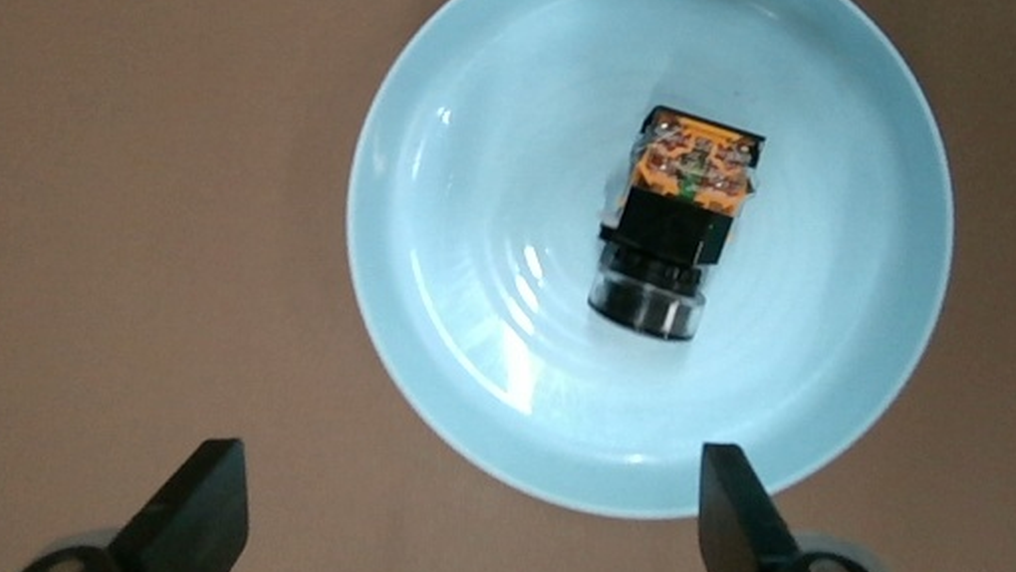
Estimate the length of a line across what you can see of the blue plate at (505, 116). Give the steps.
Physical span: about 18.5 cm
Opposite edges: (360, 299), (938, 141)
Span in pixels = sqrt((938 - 360)^2 + (299 - 141)^2) = 599 px
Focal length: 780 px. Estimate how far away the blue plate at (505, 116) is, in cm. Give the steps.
Depth = focal length * physical span / span in pixels = 780 * 18.5 / 599 = 24.1 cm
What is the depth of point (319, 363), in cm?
27.8
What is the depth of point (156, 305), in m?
0.283
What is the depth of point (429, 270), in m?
0.259
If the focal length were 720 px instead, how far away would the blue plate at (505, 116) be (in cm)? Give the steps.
Depth = focal length * physical span / span in pixels = 720 * 18.5 / 599 = 22.2 cm
